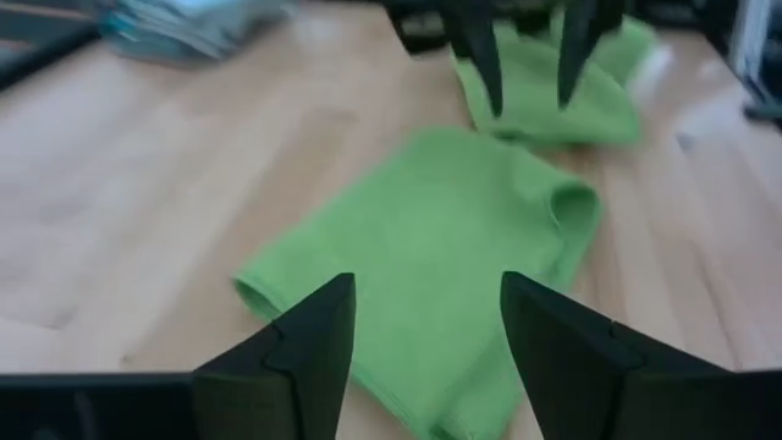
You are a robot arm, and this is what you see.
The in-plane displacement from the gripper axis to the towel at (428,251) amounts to 1 cm to the right and 5 cm down.
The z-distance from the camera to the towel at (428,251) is 25 cm.
